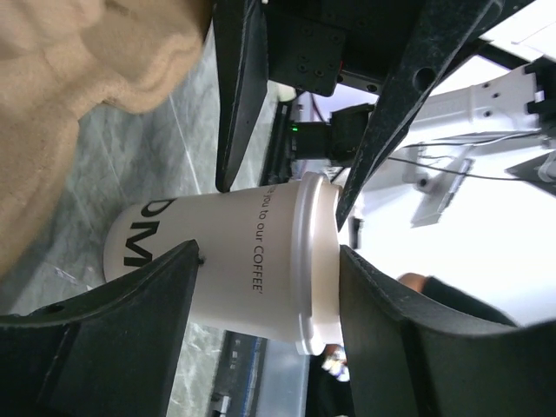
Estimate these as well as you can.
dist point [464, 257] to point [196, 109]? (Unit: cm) Measured in 3D, the distance from point [464, 257] to point [196, 109] is 166.0cm.
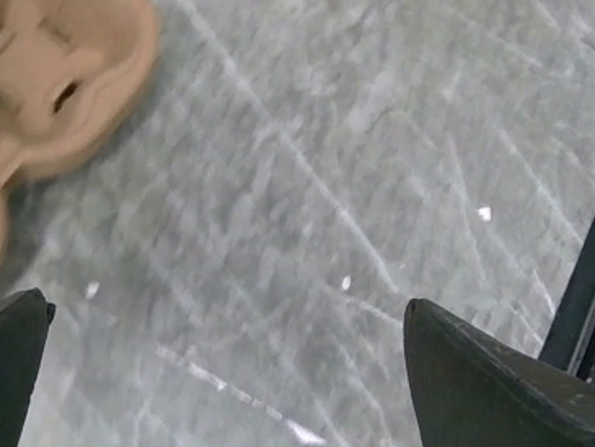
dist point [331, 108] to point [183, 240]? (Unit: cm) Measured in 3D, the distance from point [331, 108] to point [183, 240] is 12.3cm.
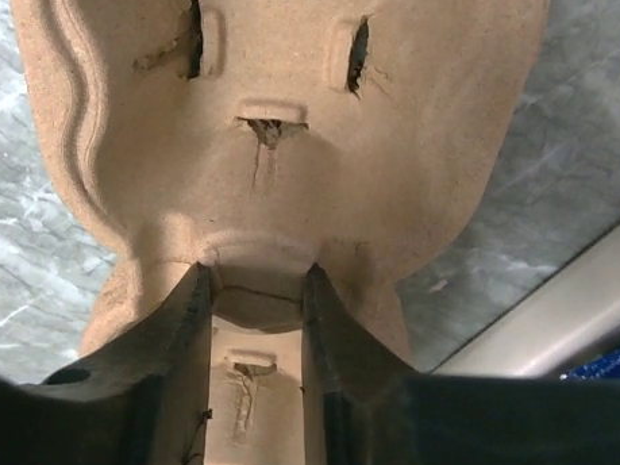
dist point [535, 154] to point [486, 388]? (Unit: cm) Measured in 3D, the distance from point [535, 154] to point [486, 388] is 17.7cm.
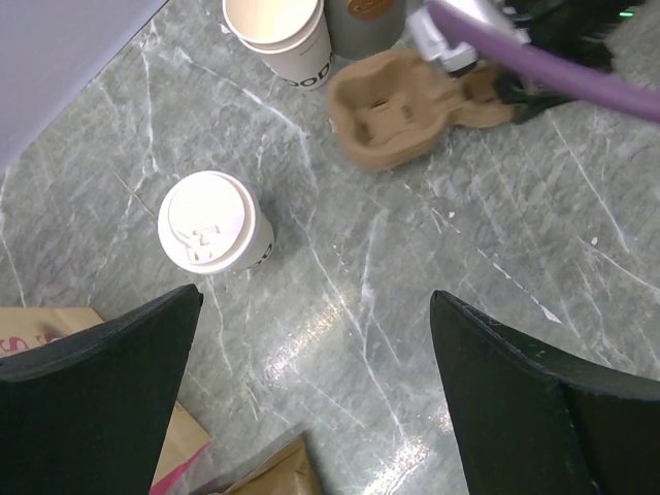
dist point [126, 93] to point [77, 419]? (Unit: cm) Measured in 3D, the distance from point [126, 93] to point [77, 419] is 52.8cm.
